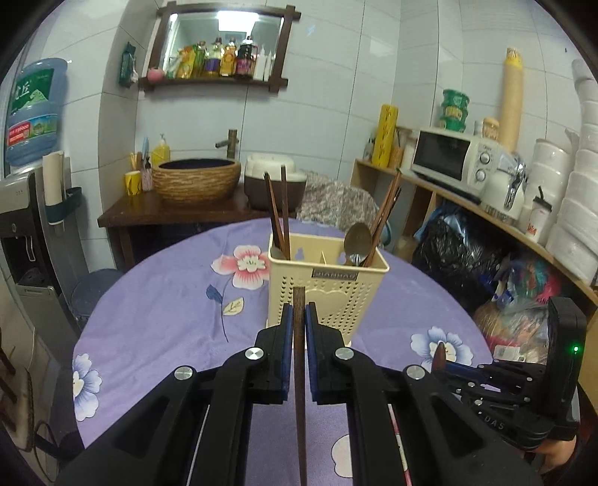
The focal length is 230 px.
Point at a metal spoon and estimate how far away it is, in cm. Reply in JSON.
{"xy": [357, 241], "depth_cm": 29.2}
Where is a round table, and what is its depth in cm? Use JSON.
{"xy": [168, 299], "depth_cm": 35.5}
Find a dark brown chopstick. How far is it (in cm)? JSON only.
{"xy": [299, 359], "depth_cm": 11.3}
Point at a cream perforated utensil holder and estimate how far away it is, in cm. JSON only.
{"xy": [329, 284], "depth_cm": 26.0}
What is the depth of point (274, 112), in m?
1.046
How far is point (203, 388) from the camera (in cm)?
6.3
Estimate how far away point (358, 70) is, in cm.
101.8
